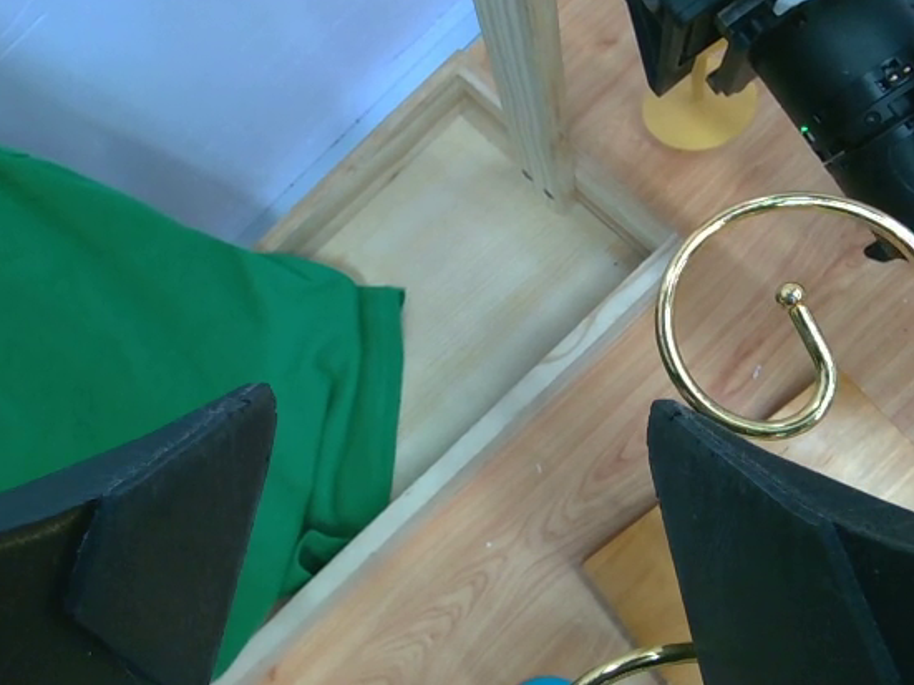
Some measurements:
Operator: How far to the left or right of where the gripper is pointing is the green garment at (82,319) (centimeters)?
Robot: left: 19.4
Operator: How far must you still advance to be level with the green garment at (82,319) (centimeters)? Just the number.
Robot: 12.6
